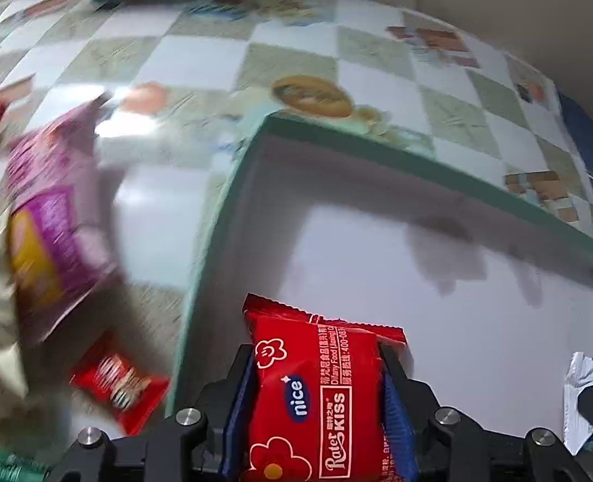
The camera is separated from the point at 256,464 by 3 inches.
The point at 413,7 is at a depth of 12 inches.
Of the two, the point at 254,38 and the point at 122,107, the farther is the point at 254,38.
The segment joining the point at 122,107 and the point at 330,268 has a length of 6 inches.
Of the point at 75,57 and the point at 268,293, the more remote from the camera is the point at 75,57.
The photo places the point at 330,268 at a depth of 6 inches.
